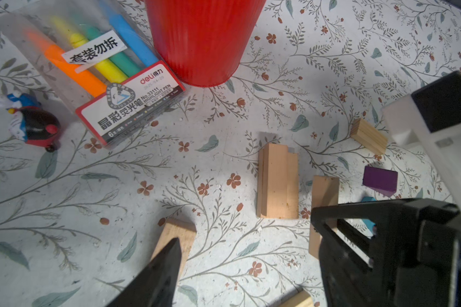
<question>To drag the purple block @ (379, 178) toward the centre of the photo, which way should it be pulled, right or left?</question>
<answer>left</answer>
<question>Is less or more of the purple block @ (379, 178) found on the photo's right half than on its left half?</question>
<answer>more</answer>
